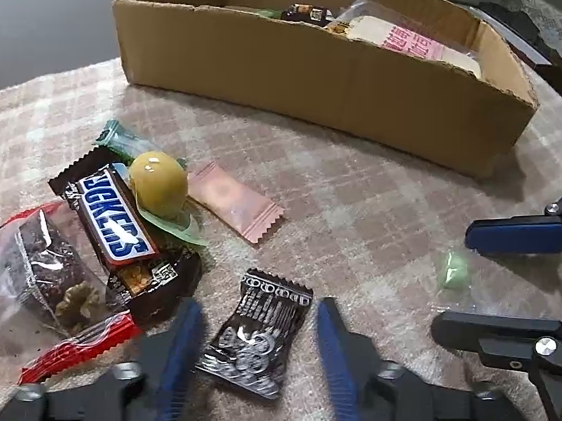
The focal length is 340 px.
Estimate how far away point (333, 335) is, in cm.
9.9
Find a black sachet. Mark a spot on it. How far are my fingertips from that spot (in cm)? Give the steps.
Where the fingertips would meet: at (258, 308), depth ~ 13.1 cm
Black sachet: at (260, 332), depth ~ 11.5 cm
Forward = object depth - fingertip depth = 11.5 - 13.1 = -1.6 cm
Right of the fingertips ~ 0.1 cm
Down from the fingertips ~ 0.5 cm
Straight-line distance = sqrt(forward**2 + right**2 + down**2) = sqrt((-1.6)**2 + 0.1**2 + 0.5**2) = 1.7 cm
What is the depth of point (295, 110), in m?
0.187
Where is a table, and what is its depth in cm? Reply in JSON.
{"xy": [376, 195], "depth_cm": 16.6}
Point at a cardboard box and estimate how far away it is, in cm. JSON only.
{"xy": [321, 84], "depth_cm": 16.6}
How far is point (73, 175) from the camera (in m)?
0.139
